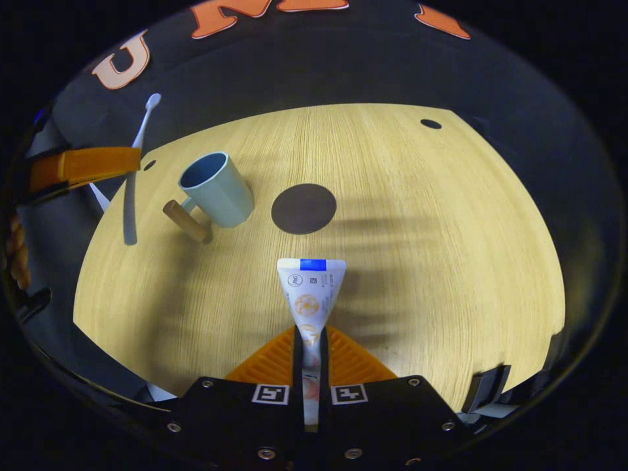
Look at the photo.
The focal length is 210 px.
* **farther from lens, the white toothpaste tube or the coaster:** the coaster
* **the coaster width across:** 9 cm
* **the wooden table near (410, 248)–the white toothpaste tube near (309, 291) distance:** 15 cm
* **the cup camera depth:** 22 cm
